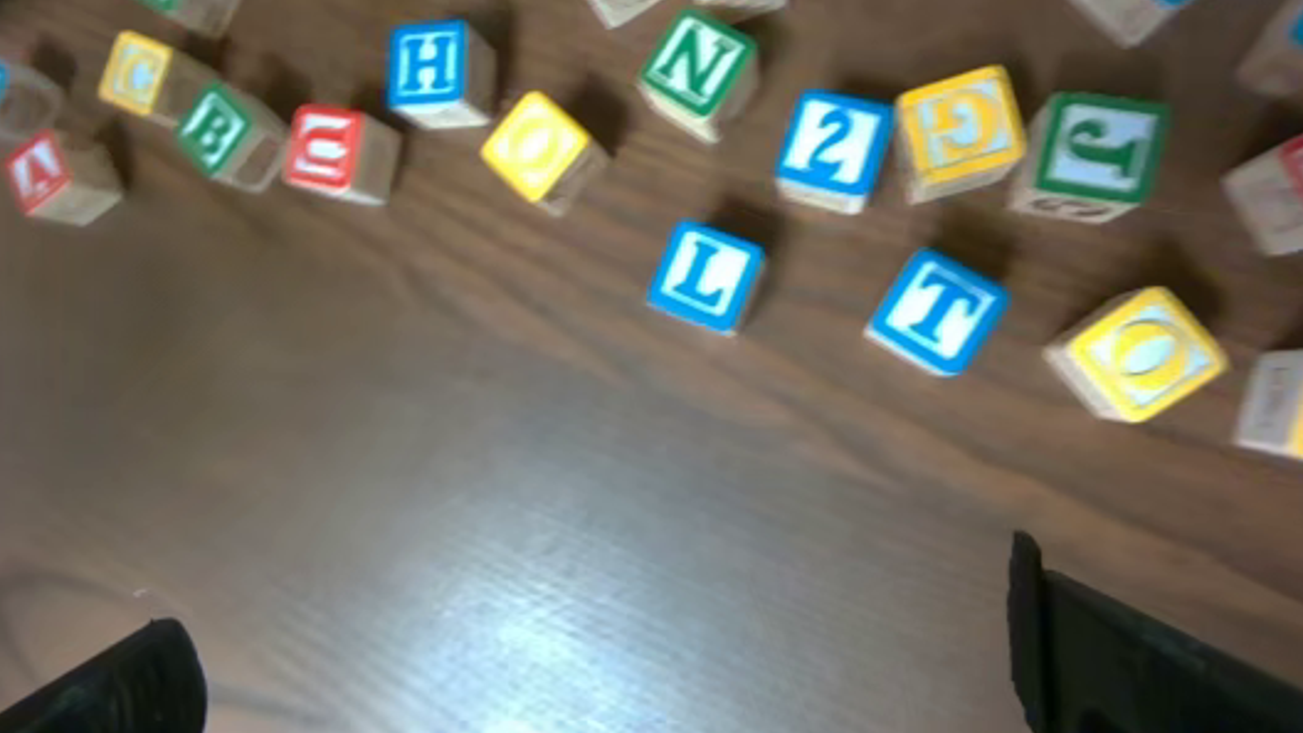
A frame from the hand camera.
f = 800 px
Input: Give me the width of the blue block at 704,280, please. Use mm. Just the number.
Output: 29
Input: Depth of the blue block at 704,280 from the viewer, in mm? Just the number.
Output: 266
